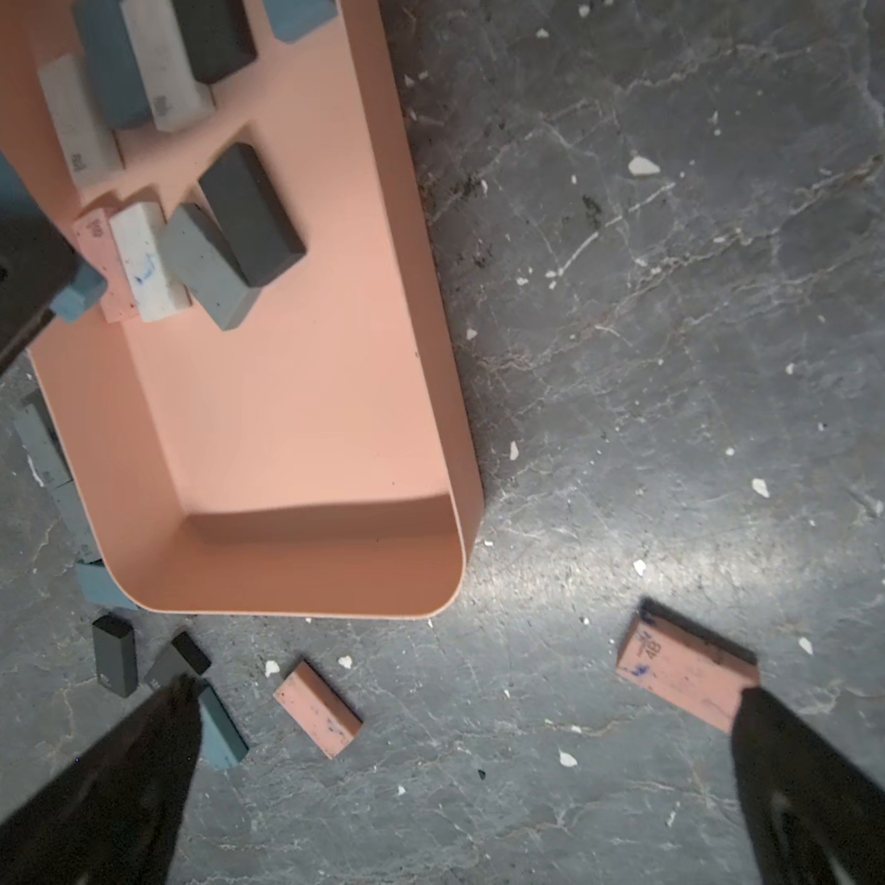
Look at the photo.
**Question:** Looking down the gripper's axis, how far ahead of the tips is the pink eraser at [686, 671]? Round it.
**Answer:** Something like 8 centimetres.

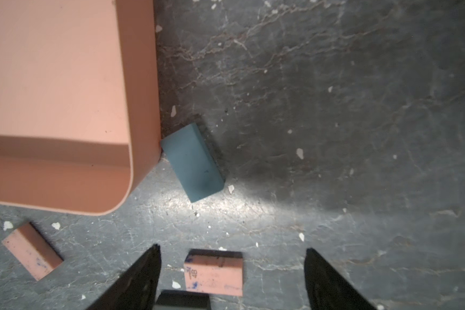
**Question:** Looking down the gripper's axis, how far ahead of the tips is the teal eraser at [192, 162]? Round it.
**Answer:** Something like 4 centimetres.

